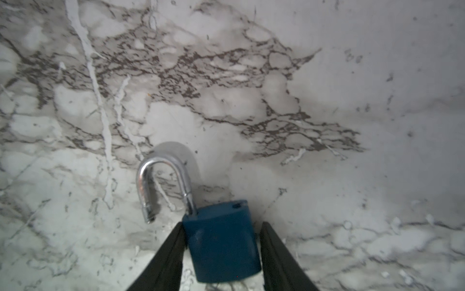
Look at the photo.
Measured at the fingertips, my distance to the blue padlock at (223, 248) is 10 millimetres.
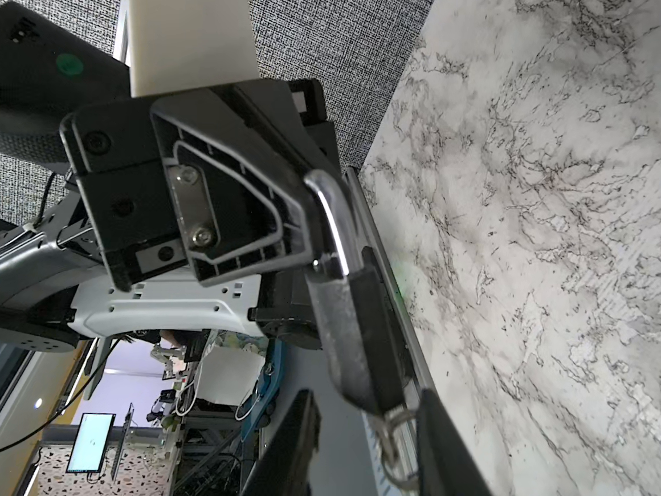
Measured at the fingertips, my distance to the grey padlock at (352, 327) is 28 millimetres.
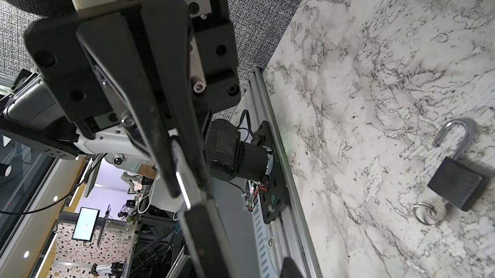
Measured at the fingertips, my distance to the black padlock at (209, 254) is 28 millimetres.
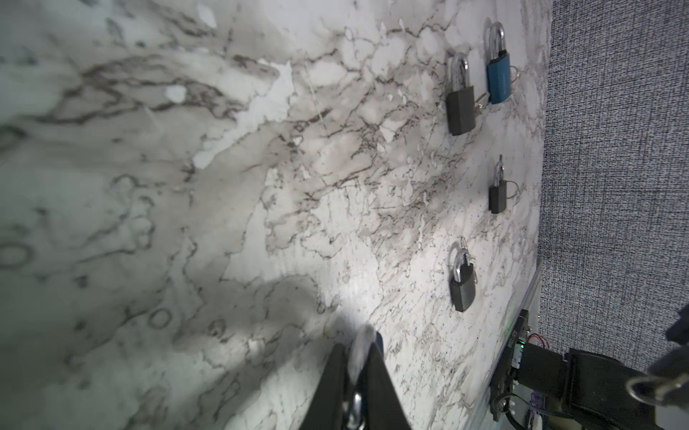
Measured at the fingertips, my distance to the small grey padlock at (498, 199) is 242 millimetres.
